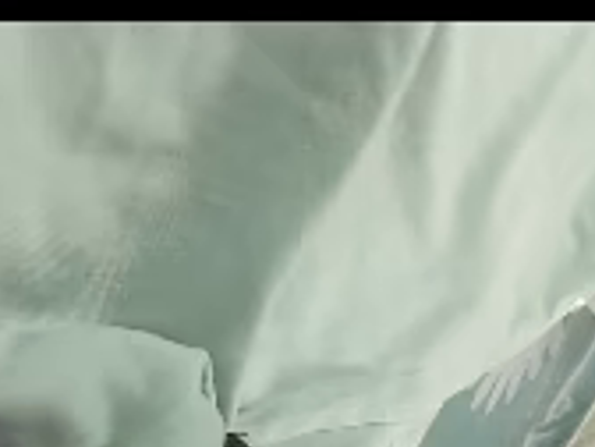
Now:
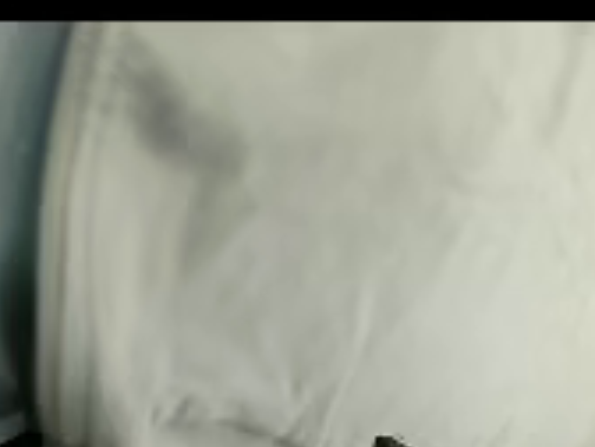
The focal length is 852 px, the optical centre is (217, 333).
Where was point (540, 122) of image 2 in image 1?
out of view
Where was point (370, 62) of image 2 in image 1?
out of view
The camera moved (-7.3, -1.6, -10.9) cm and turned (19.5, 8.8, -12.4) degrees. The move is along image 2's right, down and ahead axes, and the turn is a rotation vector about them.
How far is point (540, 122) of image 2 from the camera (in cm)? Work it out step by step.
Match in image 1: out of view, so can't triangulate
Estimated depth: about 30.1 cm
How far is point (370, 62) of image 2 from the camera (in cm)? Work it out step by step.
Match in image 1: out of view, so can't triangulate
Estimated depth: about 21.7 cm
